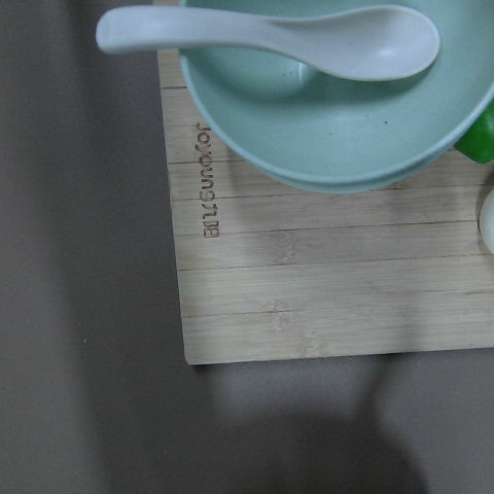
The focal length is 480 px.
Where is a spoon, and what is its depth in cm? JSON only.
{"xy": [388, 41], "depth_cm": 22.4}
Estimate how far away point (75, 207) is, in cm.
30.7
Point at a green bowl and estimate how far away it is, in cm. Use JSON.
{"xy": [323, 133], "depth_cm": 23.4}
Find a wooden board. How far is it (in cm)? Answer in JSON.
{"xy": [291, 273], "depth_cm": 30.5}
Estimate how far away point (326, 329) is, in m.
0.31
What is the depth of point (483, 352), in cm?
32.4
